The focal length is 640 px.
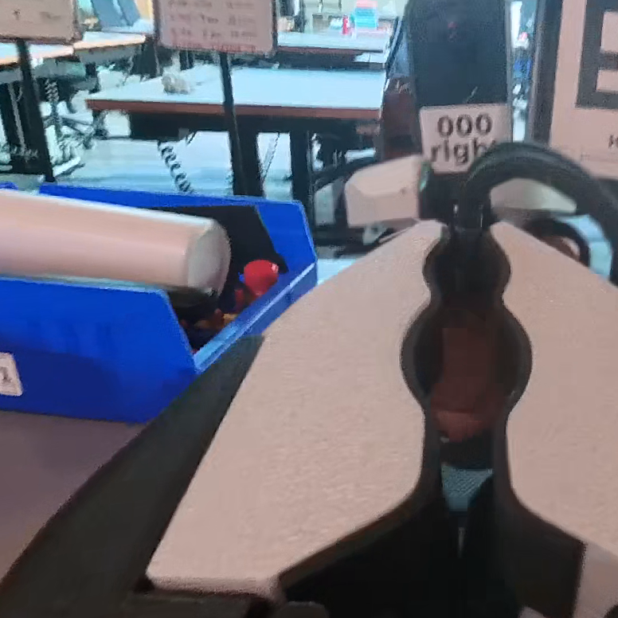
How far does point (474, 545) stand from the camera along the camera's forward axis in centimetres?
31.4

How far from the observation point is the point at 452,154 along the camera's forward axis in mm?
276

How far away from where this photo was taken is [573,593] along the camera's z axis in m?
0.066

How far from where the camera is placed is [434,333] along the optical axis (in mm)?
101

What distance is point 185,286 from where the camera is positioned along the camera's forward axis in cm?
51.1

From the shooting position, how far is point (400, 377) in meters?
0.087

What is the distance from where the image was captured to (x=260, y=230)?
56.4 centimetres

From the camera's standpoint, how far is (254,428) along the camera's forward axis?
85mm

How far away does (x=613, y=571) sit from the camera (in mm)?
60
